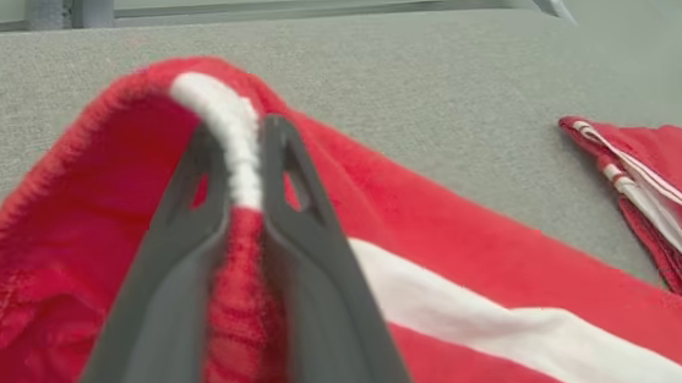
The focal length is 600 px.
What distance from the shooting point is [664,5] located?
168.4 centimetres

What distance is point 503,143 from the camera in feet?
1.37

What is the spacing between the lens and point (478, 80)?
45.1cm

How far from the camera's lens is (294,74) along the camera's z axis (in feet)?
1.21

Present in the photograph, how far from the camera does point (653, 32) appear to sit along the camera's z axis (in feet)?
5.10

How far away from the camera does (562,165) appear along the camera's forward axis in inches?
17.03

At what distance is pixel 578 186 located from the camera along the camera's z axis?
1.404 feet

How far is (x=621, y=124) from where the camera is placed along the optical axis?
508 mm

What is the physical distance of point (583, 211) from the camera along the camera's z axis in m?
0.41
